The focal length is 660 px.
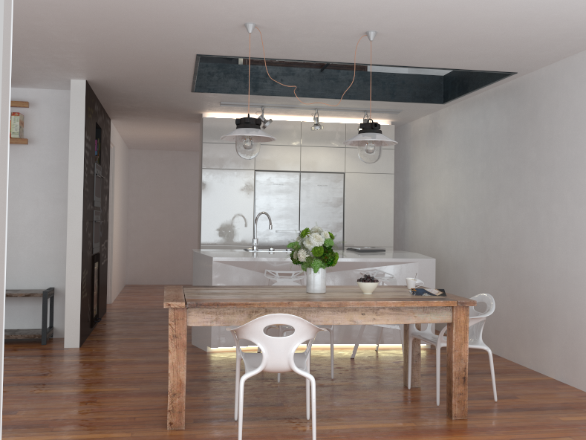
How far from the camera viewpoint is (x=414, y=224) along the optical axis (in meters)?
8.29

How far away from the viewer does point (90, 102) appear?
21.3 feet

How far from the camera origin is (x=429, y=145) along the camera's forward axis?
7816mm

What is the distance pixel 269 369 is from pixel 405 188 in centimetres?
538

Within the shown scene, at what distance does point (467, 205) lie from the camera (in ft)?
22.3

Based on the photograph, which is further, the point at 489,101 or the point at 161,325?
the point at 161,325

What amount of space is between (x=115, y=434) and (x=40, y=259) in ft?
11.1

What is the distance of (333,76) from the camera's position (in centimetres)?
688

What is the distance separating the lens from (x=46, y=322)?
20.5 ft

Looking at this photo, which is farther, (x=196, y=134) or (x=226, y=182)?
(x=196, y=134)

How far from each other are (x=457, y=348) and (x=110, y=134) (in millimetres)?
5901

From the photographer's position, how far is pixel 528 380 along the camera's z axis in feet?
17.0

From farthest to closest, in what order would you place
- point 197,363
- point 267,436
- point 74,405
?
1. point 197,363
2. point 74,405
3. point 267,436

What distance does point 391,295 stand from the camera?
430 centimetres

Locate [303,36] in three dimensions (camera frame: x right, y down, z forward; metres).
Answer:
(0.07, -1.29, 4.59)

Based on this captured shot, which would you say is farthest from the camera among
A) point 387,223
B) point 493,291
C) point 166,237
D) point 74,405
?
point 166,237

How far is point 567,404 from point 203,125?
504 cm

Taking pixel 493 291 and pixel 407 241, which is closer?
pixel 493 291

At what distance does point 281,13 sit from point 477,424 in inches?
110

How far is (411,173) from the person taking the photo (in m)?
8.38

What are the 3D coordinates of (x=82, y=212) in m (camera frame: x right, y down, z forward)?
(-1.97, -0.07, 6.15)

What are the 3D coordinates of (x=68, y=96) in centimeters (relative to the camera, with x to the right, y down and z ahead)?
(-228, -125, 664)

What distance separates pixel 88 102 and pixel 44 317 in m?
2.10
